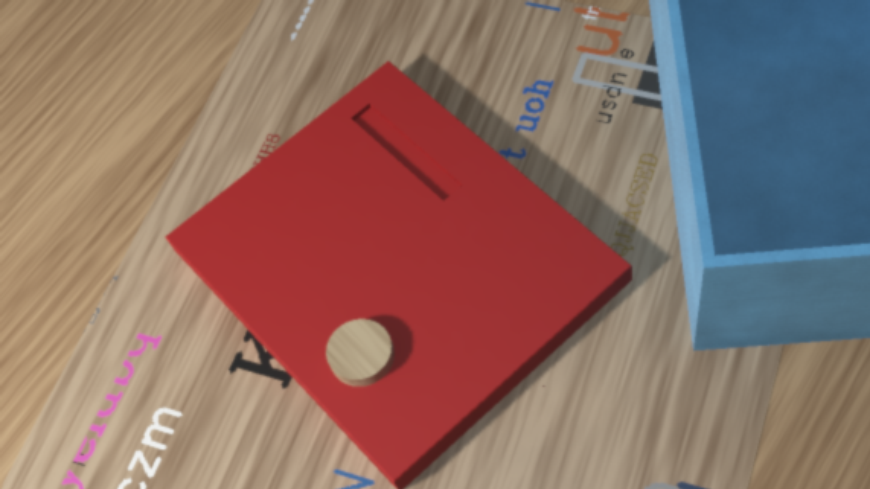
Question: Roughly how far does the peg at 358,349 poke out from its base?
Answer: about 7mm

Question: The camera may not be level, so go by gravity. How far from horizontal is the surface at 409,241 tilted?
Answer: about 0 degrees

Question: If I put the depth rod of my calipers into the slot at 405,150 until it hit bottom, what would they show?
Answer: about 3mm

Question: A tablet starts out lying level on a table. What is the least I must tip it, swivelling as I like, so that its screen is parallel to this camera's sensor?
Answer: about 30 degrees

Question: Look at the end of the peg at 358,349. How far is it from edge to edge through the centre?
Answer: about 27mm

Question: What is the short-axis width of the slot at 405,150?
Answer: about 12mm

